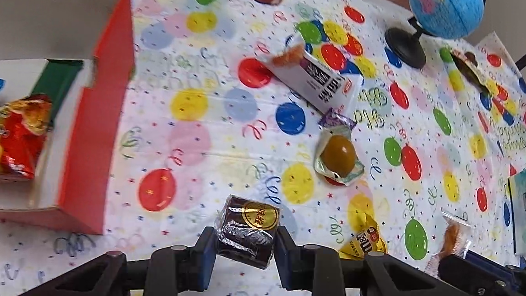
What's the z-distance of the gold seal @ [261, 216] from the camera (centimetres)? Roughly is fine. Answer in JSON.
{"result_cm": 14}
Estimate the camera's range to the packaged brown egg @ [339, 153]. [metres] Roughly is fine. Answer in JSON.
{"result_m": 0.30}
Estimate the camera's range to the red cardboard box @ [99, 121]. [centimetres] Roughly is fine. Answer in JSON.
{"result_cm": 21}
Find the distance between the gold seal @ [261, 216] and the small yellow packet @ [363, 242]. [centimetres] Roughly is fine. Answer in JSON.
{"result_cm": 17}
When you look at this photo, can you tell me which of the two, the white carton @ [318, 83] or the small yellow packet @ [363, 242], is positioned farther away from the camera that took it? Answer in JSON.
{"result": "white carton"}
